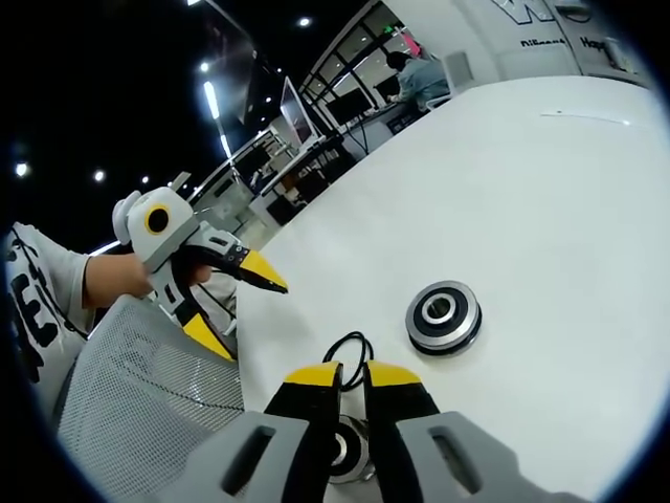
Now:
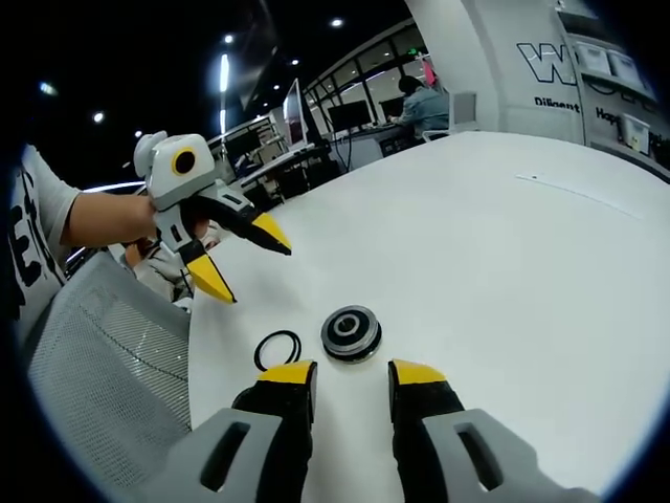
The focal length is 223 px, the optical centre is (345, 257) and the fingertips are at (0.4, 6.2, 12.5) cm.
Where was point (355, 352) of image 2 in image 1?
[456, 343]
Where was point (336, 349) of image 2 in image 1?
[429, 342]
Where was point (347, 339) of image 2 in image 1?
[442, 326]
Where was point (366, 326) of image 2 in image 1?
[465, 306]
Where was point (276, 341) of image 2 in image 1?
[344, 347]
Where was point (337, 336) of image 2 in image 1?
[429, 325]
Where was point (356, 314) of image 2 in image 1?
[448, 293]
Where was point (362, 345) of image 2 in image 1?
[465, 332]
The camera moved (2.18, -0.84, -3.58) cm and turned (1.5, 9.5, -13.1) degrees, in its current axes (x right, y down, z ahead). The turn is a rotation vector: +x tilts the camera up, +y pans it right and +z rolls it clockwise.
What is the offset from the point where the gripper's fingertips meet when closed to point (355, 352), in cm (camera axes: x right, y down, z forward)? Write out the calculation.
Same point in image 1: (456, 343)
Lens distortion: too large to triangulate
Estimated depth ≈ 13.7 cm
Right of the camera ≈ 0.6 cm
Down from the camera ≈ 6.3 cm
From the fingertips = (right, down, depth) − fingertips = (0.6, 6.3, 13.7) − (0.4, 6.2, 12.5) = (0.2, 0.1, 1.2) cm
Between the fingers? maybe
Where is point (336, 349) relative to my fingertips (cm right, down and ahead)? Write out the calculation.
Same point in image 1: (429, 342)
Lens distortion: too large to triangulate
Estimated depth ≈ 14.1 cm
Right of the camera ≈ -0.6 cm
Down from the camera ≈ 6.2 cm
From the fingertips = (right, down, depth) − fingertips = (-0.6, 6.2, 14.1) − (0.4, 6.2, 12.5) = (-1.0, 0.0, 1.6) cm
Between the fingers? no
